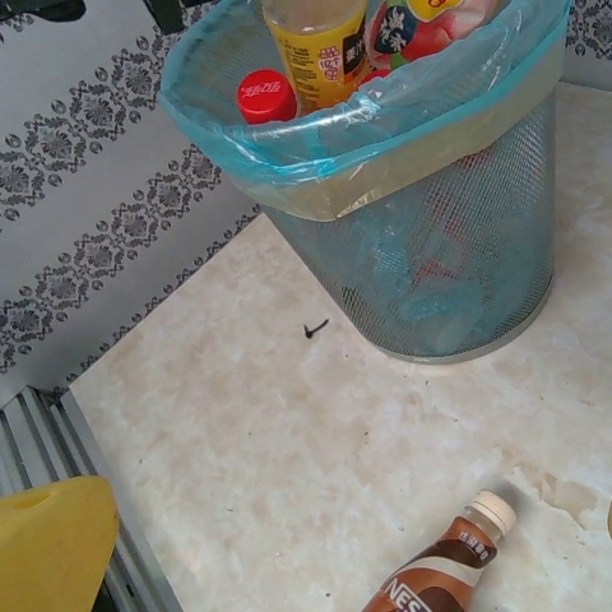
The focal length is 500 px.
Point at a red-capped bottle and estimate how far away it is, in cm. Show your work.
Position in the image: (267, 96)
Edge pixels: (237, 99), (292, 92)
Size in the image = sqrt((292 - 237)**2 + (99 - 92)**2) = 55 px
Physical size ~ 2.9 cm
Depth = focal length * physical size / size in the image = 500 * 2.9 / 55 = 26.4 cm
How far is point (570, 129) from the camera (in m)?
0.579
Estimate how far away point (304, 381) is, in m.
0.505
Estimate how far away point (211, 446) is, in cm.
49.9
